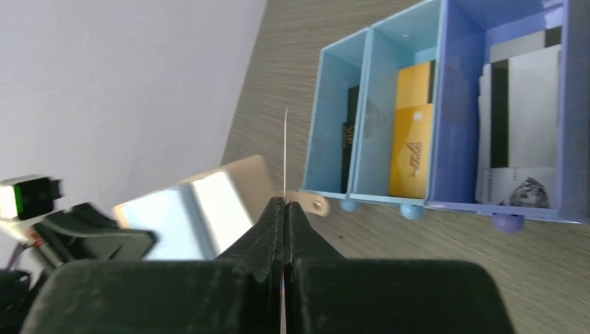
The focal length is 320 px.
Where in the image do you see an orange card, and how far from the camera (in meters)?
(413, 132), 0.300 meters

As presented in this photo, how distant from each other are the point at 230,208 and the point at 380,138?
155 mm

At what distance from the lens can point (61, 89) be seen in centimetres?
59.0

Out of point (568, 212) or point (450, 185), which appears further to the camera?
point (450, 185)

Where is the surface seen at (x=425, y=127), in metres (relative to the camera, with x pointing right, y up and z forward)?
(0.118, 0.035, 0.289)

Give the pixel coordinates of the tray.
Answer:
(579, 138)

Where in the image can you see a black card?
(350,138)

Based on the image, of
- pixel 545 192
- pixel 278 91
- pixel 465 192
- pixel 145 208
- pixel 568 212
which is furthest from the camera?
pixel 278 91

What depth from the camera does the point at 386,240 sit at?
1.111ft

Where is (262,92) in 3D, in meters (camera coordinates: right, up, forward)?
(-0.064, 0.145, 0.620)

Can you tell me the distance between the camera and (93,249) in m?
0.316

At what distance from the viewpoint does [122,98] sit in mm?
647

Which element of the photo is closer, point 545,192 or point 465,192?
point 545,192

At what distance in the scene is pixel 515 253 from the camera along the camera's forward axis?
9.61 inches

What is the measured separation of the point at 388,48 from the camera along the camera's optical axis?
315mm

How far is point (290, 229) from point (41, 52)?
679mm

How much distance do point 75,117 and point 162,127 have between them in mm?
161

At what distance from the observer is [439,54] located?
24.1cm

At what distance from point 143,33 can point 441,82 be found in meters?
0.604

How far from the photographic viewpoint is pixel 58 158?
619 mm
